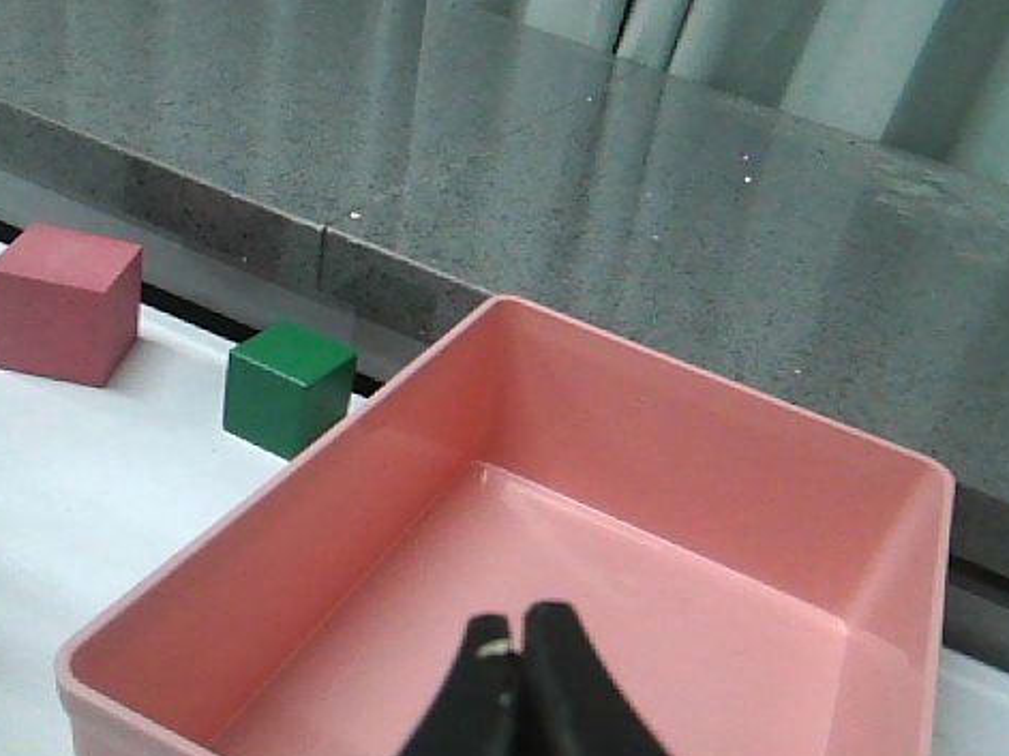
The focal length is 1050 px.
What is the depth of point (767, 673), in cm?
49.4
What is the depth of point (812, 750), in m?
0.46
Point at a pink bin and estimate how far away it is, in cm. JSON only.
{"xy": [746, 549], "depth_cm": 54.4}
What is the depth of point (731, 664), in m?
0.49
